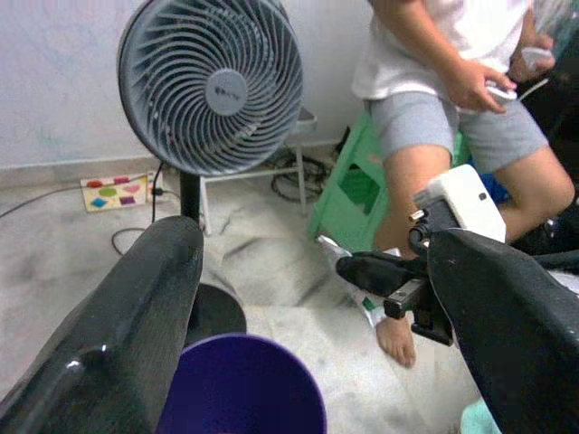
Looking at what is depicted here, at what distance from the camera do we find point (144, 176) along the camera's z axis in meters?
1.377

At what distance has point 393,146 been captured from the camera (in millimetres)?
830

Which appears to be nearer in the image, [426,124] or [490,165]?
[426,124]

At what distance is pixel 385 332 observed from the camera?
1.004 meters

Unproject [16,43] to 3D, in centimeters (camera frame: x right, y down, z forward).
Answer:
(-75.6, -47.5, 100.1)

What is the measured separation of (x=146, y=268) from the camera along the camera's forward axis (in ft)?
0.227

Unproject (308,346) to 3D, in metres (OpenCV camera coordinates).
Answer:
(0.040, 0.339, 0.955)

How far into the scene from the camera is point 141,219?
1.201 metres

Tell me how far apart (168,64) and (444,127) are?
610mm

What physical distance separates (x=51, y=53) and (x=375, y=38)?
3.012ft

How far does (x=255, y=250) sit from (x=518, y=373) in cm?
113.9

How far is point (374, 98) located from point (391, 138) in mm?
129

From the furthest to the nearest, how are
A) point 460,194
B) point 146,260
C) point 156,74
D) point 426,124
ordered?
point 426,124 → point 156,74 → point 460,194 → point 146,260

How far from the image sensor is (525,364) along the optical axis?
6.5 cm

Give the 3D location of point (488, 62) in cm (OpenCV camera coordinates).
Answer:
(45.7, -36.1, 85.0)

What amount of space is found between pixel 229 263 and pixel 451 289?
1.064 m

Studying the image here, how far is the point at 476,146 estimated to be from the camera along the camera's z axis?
0.990 meters

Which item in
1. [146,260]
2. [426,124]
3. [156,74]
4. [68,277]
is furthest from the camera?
[68,277]

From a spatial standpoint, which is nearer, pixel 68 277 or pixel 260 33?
pixel 260 33

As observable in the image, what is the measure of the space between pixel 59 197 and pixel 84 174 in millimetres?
122

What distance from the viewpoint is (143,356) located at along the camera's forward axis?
0.205ft

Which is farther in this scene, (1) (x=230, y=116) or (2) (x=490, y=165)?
(2) (x=490, y=165)

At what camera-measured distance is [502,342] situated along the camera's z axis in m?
0.071
